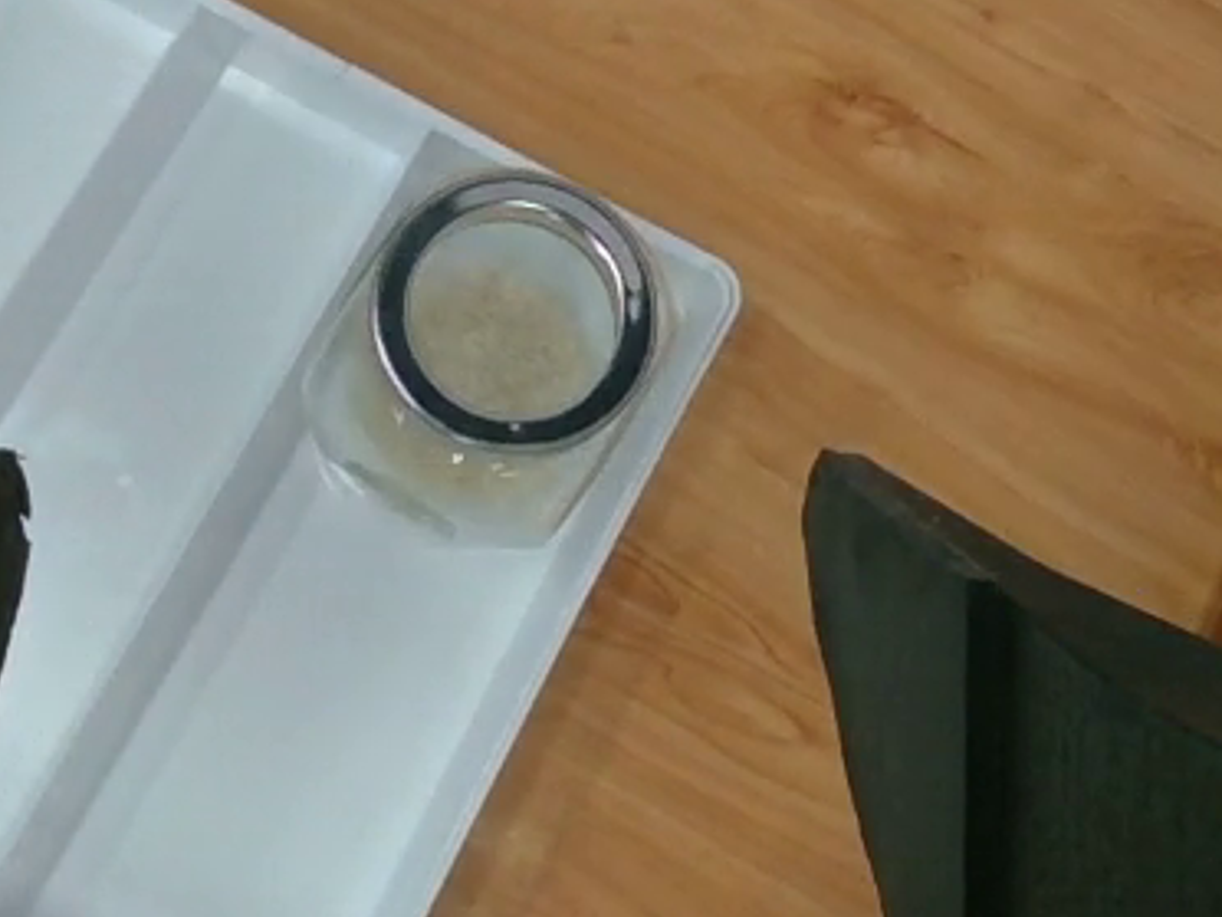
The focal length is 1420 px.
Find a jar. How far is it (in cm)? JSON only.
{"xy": [484, 363], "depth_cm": 33.1}
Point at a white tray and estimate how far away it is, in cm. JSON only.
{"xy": [31, 248], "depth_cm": 43.8}
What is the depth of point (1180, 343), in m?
0.459
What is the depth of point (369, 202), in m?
0.447
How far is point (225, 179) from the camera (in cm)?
44.5
